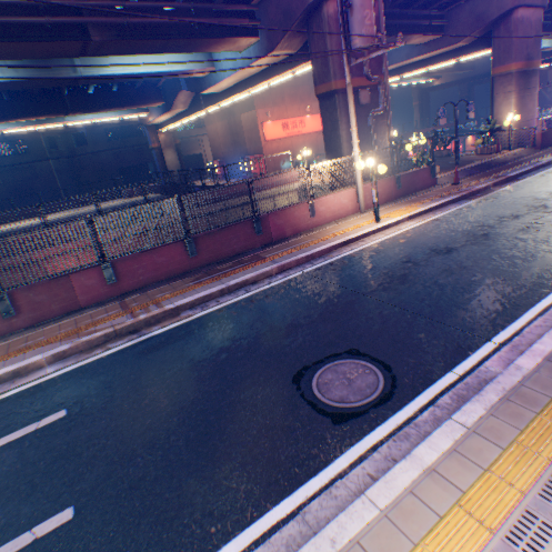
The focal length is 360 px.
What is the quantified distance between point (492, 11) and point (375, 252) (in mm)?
19786

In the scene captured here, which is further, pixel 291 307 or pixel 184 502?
pixel 291 307

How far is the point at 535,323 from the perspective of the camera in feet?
18.7

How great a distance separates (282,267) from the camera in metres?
10.00

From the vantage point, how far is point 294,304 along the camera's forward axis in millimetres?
7984

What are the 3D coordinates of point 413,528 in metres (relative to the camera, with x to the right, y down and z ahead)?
(1.19, 2.15, 3.15)

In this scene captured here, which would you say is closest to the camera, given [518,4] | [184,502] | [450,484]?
[450,484]

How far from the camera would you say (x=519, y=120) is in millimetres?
21287

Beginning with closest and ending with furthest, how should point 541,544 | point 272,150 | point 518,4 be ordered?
point 541,544
point 518,4
point 272,150

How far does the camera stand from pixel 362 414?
4689 mm

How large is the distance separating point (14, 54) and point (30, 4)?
214cm

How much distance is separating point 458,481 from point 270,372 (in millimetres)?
3075

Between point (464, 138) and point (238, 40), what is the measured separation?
44.7m

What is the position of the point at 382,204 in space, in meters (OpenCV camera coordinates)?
(4.41, -2.96, 14.35)

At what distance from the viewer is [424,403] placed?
4.65m

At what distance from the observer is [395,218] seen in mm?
12286

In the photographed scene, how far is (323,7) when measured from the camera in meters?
12.9

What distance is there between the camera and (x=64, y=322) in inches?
353

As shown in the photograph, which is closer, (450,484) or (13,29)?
(450,484)

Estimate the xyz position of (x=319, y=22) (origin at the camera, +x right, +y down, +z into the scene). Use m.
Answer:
(1.71, -9.93, 13.28)

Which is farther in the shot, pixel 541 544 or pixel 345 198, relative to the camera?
pixel 345 198

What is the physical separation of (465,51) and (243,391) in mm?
27248

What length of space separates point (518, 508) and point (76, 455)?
5.16 meters
